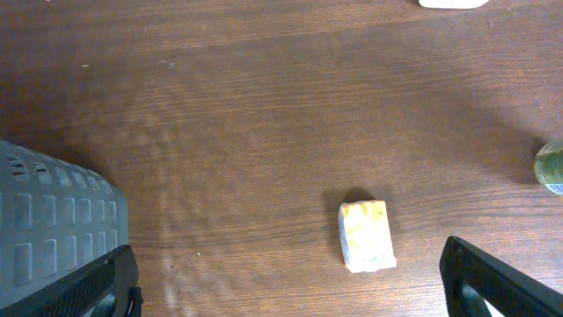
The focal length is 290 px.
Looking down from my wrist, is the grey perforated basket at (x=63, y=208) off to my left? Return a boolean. True
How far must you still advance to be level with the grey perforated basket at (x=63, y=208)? About 0.126 m
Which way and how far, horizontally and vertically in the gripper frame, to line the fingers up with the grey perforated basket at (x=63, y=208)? 0.185 m to the left and 0.071 m down
